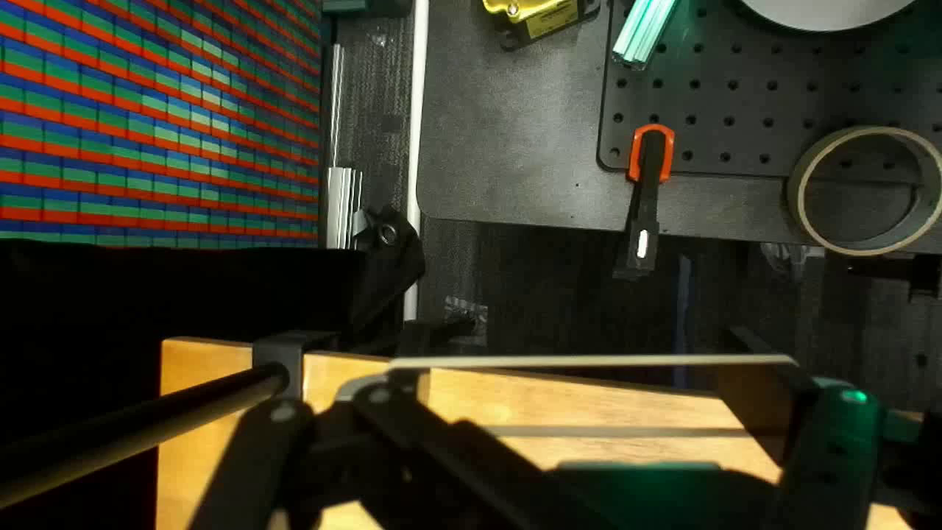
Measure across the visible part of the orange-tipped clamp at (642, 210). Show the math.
Physical span ≈ 13.6 cm
Opposite edges: (633, 276), (656, 124)
Span in pixels = sqrt((656 - 633)^2 + (276 - 124)^2) = 154 px
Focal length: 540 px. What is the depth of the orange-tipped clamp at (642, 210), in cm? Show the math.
Distance = focal length * physical span / span in pixels = 540 * 13.6 / 154 = 47.7 cm
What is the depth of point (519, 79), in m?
0.529
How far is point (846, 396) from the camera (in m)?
0.115
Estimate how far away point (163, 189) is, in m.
1.145
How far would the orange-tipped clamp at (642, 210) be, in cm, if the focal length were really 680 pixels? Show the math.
Distance = focal length * physical span / span in pixels = 680 * 13.6 / 154 = 60.1 cm
